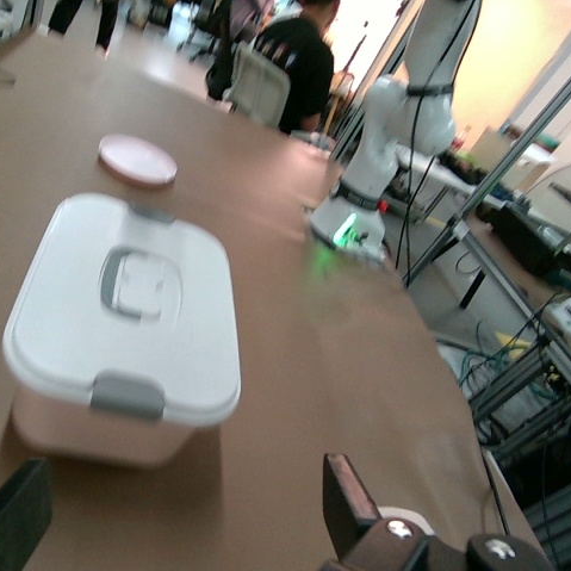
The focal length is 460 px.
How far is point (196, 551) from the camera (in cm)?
49.0
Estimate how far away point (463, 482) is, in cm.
73.9
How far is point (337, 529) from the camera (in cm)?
12.9
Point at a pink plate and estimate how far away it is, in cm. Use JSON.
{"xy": [144, 165], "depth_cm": 106.5}
